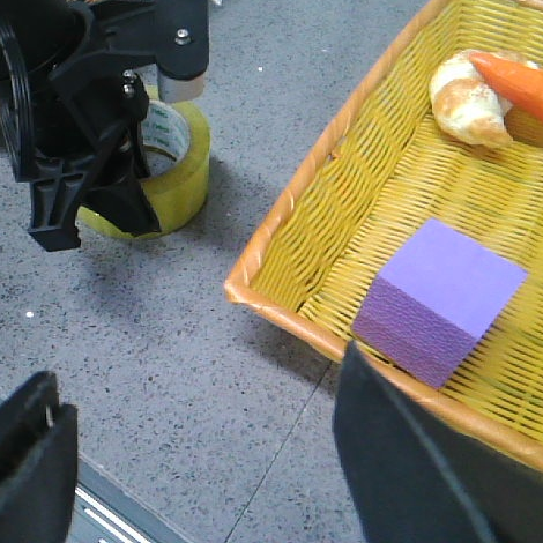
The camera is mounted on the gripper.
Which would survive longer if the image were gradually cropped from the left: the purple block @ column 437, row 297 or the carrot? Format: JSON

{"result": "the carrot"}

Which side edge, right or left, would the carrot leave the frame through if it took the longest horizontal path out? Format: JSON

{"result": "left"}

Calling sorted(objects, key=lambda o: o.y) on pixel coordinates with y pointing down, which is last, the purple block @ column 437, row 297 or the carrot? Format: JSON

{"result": "the purple block"}

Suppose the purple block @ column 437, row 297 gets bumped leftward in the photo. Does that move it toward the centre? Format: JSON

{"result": "yes"}

